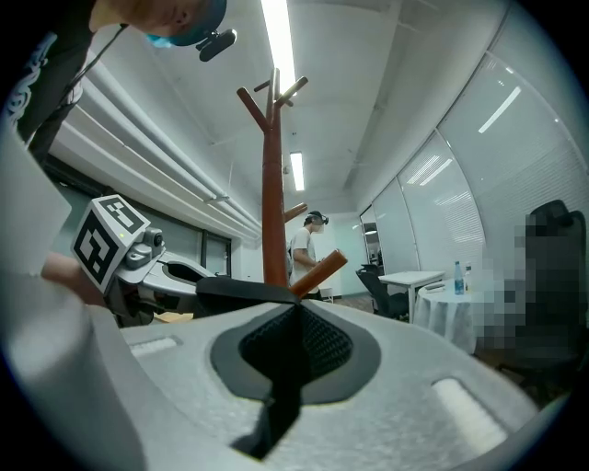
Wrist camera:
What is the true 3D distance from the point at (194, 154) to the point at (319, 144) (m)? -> 2.36 meters
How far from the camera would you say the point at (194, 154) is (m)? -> 1.67 meters
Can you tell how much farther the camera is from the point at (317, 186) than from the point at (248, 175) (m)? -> 0.99 meters
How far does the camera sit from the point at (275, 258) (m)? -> 0.18 meters
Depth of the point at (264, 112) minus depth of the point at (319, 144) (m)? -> -0.89 meters
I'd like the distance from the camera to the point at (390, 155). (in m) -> 2.11 meters
